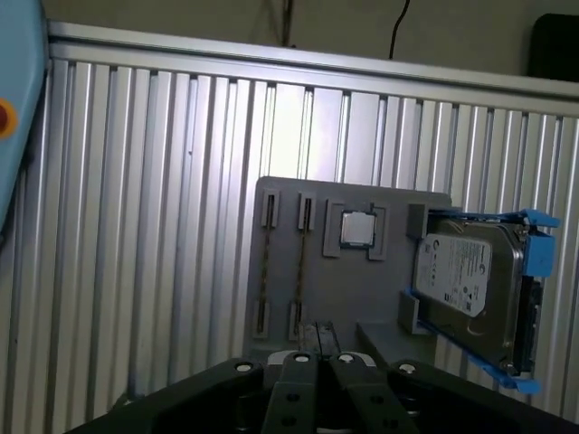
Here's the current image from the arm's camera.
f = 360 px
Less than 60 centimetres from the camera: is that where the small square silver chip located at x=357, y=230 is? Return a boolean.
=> True
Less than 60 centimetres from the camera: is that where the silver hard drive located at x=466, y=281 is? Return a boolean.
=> True
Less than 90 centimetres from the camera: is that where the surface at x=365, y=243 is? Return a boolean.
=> True
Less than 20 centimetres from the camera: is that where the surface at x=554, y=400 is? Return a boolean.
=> False
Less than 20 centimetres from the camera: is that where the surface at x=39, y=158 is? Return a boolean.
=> False
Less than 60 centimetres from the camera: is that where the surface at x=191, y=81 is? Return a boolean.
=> True
